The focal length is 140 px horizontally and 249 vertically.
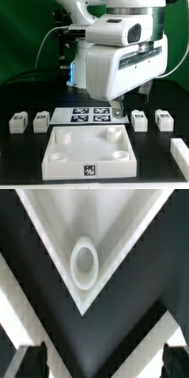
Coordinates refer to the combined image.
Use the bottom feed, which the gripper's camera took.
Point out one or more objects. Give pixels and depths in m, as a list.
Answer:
- tray [48,228]: 0.162 m

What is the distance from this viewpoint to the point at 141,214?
6.33 inches

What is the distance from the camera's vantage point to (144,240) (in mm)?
179

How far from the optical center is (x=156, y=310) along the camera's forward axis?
7.76 inches

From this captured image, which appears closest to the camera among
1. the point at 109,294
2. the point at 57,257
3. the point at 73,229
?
the point at 57,257

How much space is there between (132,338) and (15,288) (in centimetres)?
16.2

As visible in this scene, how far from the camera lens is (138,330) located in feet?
0.66

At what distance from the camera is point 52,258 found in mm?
150

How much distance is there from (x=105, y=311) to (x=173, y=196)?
12.0cm

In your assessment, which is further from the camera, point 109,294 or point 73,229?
point 109,294

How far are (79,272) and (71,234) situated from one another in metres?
0.03

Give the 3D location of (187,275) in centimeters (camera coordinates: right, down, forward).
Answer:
(12.8, -0.6, 19.1)

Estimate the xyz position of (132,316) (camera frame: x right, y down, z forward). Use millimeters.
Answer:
(54, 26, 197)

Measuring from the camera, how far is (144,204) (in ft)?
0.55

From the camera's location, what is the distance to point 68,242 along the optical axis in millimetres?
173

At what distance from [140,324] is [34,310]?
14.8cm

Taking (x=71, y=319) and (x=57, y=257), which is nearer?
(x=57, y=257)

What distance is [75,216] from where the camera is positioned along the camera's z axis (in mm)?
169
